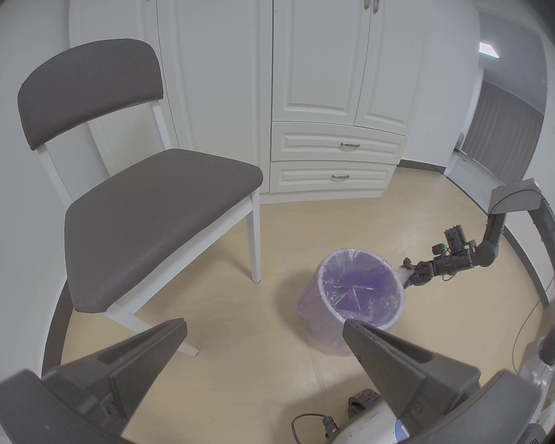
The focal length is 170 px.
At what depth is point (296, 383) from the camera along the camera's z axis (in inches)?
14.98

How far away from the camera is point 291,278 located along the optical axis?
0.650 m

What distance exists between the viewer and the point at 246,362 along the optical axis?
1.365ft

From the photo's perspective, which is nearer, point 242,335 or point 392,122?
point 242,335

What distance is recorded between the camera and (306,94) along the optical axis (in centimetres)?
62.8

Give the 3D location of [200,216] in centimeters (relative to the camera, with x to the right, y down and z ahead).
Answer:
(-11.0, -0.9, 23.5)

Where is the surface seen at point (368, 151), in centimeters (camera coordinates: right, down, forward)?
(48.6, -38.2, 85.4)

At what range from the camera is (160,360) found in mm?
55

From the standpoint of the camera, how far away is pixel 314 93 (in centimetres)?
63.1

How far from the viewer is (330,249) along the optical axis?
30.38 inches

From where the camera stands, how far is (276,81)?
0.574 m

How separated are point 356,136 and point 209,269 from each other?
0.917 meters

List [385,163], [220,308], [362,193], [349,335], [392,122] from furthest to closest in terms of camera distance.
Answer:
[362,193]
[385,163]
[392,122]
[220,308]
[349,335]

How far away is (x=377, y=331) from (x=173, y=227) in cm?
24.2

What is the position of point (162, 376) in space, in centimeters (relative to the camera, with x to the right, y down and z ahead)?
(-34.6, 46.9, 33.7)

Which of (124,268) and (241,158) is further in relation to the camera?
(241,158)

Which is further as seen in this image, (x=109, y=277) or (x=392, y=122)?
(x=392, y=122)

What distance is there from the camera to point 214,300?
0.556 metres

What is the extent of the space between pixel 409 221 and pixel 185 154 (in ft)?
4.018

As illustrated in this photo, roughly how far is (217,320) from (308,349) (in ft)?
1.024

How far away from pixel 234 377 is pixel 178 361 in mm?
186

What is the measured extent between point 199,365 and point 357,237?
0.851 meters

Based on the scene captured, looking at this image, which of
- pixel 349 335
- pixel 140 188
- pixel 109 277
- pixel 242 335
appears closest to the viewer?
pixel 349 335
